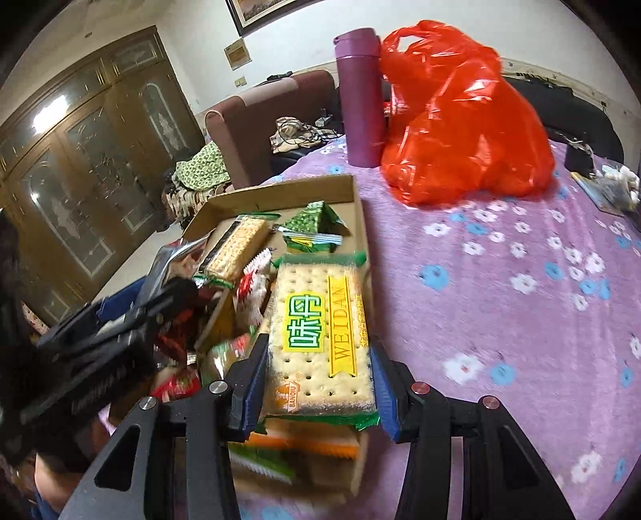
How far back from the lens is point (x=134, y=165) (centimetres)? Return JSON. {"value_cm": 205.2}
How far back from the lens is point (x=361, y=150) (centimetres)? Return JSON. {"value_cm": 32.9}
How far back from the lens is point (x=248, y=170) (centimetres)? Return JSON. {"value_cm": 122.8}
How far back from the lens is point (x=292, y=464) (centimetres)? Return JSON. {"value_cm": 11.8}
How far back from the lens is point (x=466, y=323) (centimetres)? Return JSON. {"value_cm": 15.7}
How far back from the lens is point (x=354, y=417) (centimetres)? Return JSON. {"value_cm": 9.4}
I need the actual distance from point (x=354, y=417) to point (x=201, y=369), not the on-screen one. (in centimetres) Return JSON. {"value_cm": 12.4}
